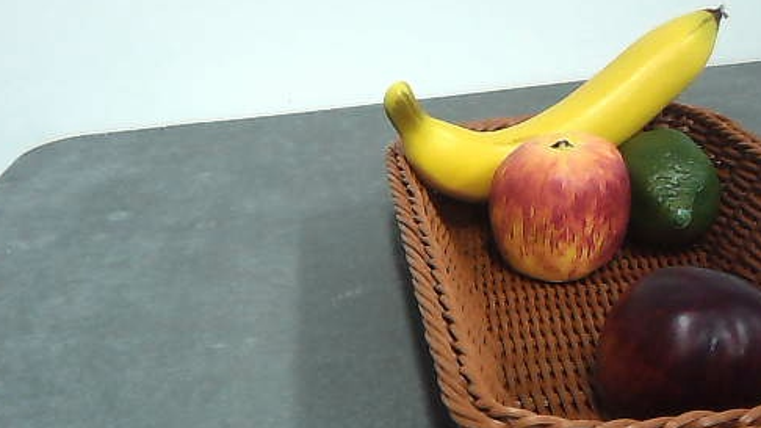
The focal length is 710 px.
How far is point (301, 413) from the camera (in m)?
0.321
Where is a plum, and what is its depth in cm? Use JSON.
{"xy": [691, 342], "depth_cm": 24.5}
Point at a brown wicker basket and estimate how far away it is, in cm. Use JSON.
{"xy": [456, 320], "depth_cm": 26.0}
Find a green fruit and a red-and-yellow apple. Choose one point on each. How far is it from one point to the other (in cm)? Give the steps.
Green fruit: at (670, 184), depth ≈ 35.7 cm
Red-and-yellow apple: at (561, 206), depth ≈ 33.8 cm
Difference across the image ≈ 6.2 cm
Depth difference = 35.7 - 33.8 = 1.9 cm
Total distance = √(difference across the image² + depth difference²) = √(6.2² + 1.9²) = 6.5 cm
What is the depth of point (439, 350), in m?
0.252
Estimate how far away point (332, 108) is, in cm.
70.7
